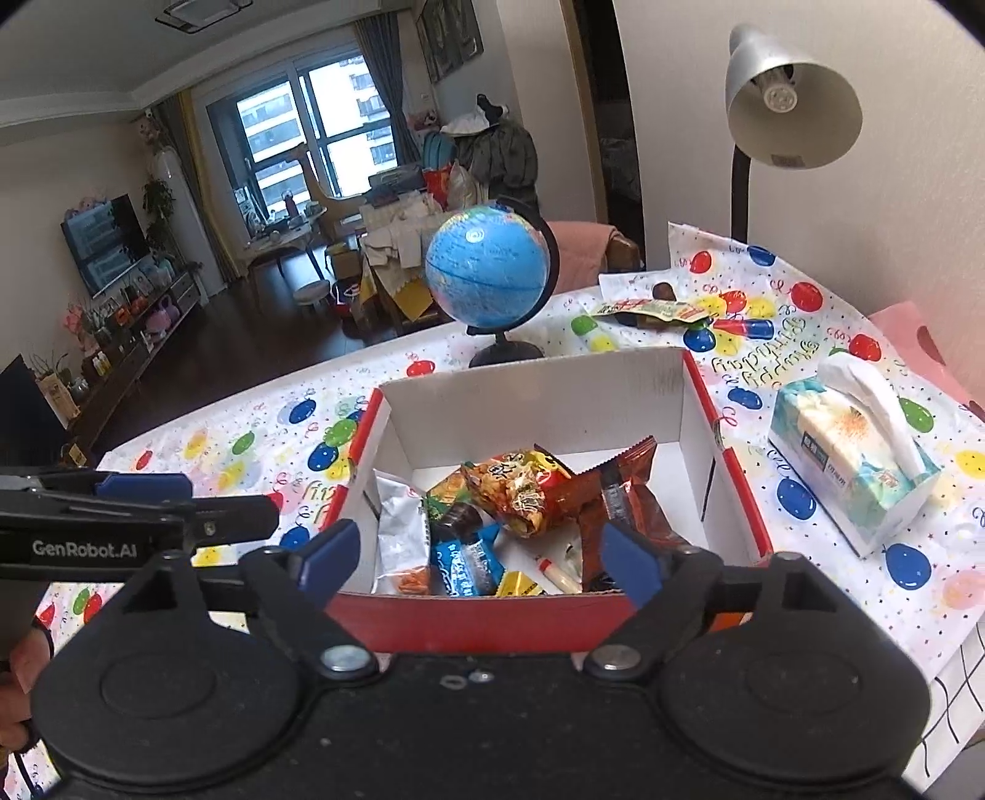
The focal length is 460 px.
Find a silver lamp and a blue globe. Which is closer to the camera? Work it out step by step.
Silver lamp: at (795, 115), depth ≈ 28.9 cm
Blue globe: at (487, 265), depth ≈ 44.4 cm
Depths: 28.9 < 44.4
Closer: silver lamp
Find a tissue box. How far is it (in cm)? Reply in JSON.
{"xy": [829, 437], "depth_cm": 29.4}
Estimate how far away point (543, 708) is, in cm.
4.8
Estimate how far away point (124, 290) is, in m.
2.90
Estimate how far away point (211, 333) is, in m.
3.21
